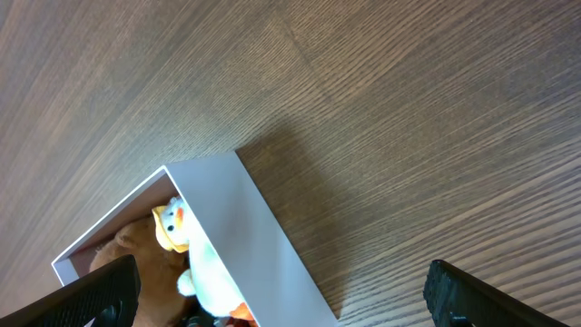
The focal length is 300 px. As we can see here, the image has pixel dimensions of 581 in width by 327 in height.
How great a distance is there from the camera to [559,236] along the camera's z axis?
0.200m

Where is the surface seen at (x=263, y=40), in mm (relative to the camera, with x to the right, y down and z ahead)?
(-21, -108, 261)

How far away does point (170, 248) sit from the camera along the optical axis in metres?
0.268

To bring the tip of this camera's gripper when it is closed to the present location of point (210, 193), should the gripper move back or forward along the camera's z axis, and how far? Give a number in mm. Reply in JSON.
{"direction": "forward", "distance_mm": 141}

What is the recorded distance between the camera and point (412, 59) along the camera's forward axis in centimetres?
21.9

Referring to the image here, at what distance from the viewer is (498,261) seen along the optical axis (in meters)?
0.216

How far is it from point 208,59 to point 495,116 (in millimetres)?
247

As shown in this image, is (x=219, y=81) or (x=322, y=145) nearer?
(x=322, y=145)

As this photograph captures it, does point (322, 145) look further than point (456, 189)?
Yes

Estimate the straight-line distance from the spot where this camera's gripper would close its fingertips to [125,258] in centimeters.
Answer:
4.9

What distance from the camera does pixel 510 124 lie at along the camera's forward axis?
0.201m

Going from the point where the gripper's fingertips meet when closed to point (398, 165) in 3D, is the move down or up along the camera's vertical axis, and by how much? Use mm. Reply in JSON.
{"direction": "up", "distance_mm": 32}

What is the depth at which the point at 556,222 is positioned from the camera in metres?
0.200

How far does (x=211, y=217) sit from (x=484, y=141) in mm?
207

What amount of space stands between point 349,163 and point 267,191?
8.3 cm

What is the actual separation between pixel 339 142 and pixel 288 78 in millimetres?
72

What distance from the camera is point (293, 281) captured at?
25.7cm

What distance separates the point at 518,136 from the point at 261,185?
20.6cm

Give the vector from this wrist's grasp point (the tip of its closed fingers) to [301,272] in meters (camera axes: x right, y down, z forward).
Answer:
(0.013, 0.066, 0.177)

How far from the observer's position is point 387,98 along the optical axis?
0.229 meters

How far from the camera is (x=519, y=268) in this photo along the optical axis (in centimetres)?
21.2

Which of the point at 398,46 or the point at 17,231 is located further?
the point at 17,231

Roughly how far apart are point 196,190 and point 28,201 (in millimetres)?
394

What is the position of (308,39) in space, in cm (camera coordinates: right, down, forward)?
(1.7, -10.3, 24.6)

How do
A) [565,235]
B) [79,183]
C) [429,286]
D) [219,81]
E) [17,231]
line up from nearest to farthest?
[429,286] → [565,235] → [219,81] → [79,183] → [17,231]

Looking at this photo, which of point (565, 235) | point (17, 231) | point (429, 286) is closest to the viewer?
point (429, 286)

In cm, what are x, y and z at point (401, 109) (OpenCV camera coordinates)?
(8.8, -4.1, 22.6)
